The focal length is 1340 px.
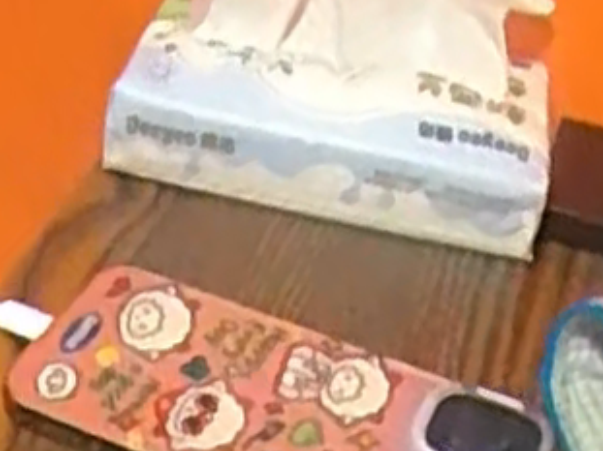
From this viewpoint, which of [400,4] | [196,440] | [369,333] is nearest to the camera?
[196,440]

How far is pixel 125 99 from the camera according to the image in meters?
0.439

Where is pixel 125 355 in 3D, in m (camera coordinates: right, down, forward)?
(-0.050, 0.037, 0.380)

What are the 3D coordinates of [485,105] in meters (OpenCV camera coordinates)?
(0.062, -0.040, 0.456)

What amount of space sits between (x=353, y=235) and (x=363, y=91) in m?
0.049

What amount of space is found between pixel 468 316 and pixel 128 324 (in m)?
0.113

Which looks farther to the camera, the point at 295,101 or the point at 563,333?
the point at 295,101

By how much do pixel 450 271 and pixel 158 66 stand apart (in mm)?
119

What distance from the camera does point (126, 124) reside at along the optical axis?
443mm

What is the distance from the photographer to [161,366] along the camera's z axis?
1.246 ft

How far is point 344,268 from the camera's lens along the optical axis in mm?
446

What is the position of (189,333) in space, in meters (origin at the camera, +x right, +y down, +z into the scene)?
(-0.033, 0.032, 0.391)

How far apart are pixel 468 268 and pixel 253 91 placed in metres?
0.092

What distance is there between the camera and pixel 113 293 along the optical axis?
40.1 cm

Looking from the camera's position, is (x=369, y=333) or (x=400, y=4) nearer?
(x=369, y=333)

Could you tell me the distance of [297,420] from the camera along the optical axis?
1.208 feet

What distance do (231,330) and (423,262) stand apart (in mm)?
84

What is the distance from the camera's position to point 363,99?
44.5 centimetres

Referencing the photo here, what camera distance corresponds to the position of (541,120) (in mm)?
462

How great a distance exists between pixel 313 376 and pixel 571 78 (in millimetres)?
179

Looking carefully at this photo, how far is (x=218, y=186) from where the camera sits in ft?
1.514

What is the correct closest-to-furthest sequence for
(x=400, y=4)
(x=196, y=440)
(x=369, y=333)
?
(x=196, y=440), (x=369, y=333), (x=400, y=4)

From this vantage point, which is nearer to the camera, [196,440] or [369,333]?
[196,440]
